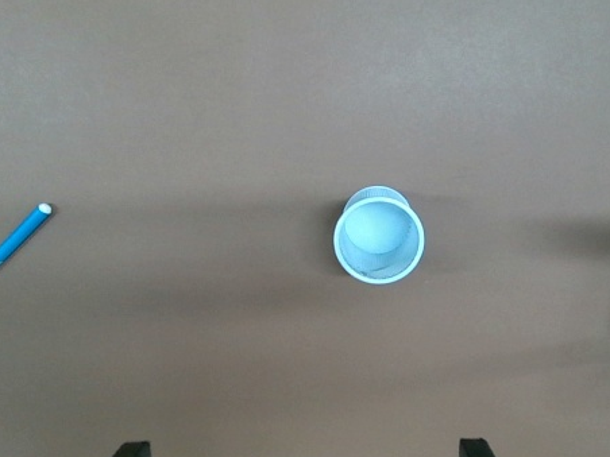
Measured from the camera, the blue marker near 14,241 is 65.5 cm away.
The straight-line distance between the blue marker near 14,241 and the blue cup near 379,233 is 44.2 cm.
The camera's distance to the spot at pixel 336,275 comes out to 63.1 cm.
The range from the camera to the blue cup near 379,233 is 60.6 cm.
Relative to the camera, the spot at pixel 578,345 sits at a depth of 61.4 cm.
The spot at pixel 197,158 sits 62.2 cm from the camera.
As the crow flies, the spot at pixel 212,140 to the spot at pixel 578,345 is 50.6 cm.
